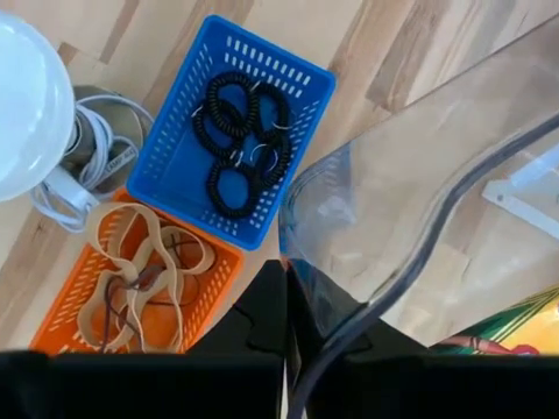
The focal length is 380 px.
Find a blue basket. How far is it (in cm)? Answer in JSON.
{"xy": [165, 185], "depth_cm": 33.8}
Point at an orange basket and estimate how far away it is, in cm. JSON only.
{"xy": [57, 339], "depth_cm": 30.9}
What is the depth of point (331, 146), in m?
0.357
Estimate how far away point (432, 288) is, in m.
0.371
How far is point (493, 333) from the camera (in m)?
0.179
